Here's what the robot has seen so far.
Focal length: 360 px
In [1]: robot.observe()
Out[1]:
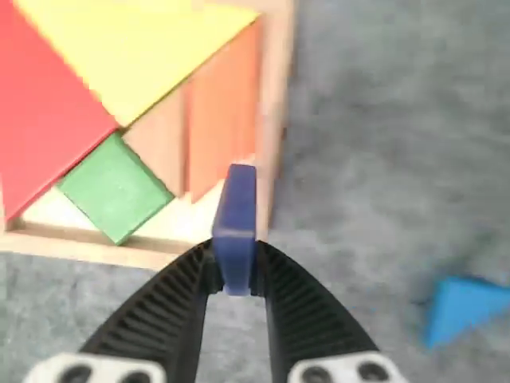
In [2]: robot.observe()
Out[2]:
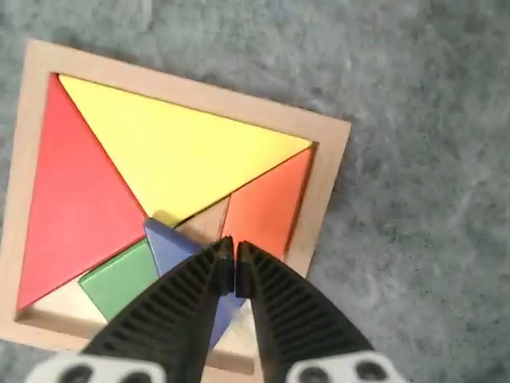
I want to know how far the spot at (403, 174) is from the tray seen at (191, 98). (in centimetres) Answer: About 9.0 centimeters.
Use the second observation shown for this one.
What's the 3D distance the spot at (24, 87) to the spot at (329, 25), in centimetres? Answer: About 11.6 centimeters.
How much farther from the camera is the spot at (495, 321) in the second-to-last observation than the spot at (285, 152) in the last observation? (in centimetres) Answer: 3.5 centimeters.
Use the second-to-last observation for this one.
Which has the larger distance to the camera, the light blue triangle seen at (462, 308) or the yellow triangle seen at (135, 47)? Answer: The light blue triangle.
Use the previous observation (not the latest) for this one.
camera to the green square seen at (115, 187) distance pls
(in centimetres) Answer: About 15.1 centimeters.
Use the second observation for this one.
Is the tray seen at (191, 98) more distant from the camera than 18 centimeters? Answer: No.
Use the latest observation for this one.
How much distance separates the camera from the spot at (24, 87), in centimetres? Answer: About 13.3 centimeters.
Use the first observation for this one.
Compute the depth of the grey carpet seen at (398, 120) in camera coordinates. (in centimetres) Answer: About 14.9 centimeters.
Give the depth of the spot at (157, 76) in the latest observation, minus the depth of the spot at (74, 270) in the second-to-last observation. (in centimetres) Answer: -3.9 centimeters.
